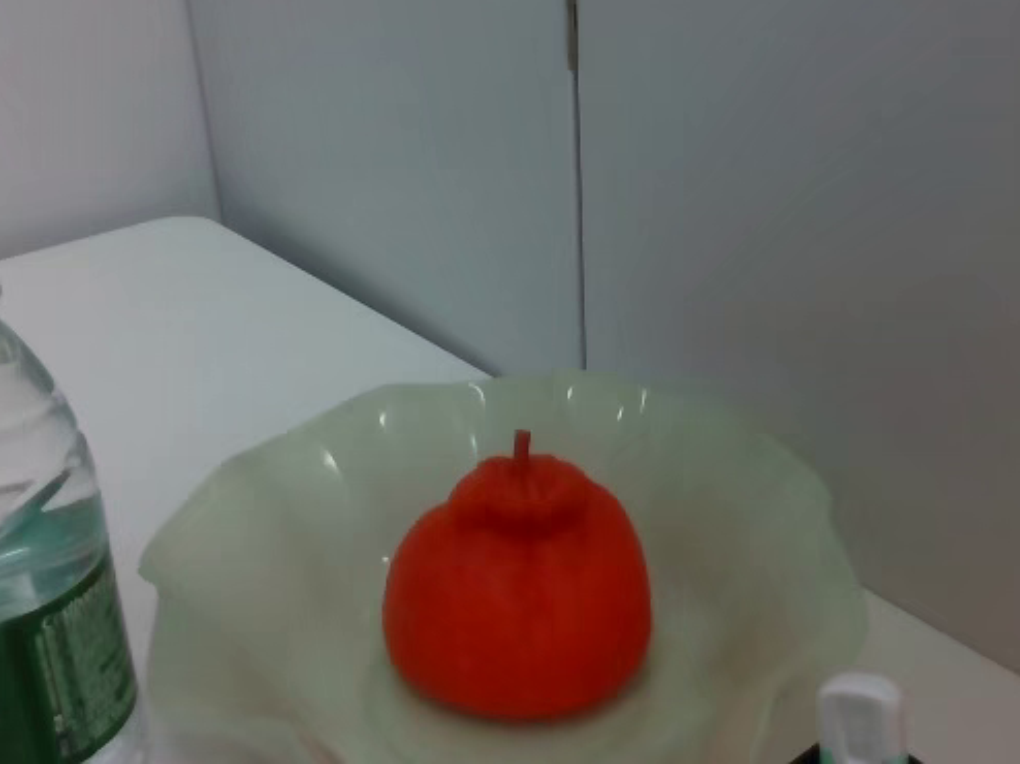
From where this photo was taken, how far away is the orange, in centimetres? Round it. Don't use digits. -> thirty-eight centimetres
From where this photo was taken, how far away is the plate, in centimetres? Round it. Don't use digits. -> forty centimetres
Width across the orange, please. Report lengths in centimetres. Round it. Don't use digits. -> eight centimetres
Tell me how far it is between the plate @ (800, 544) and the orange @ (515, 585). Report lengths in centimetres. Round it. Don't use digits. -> nine centimetres
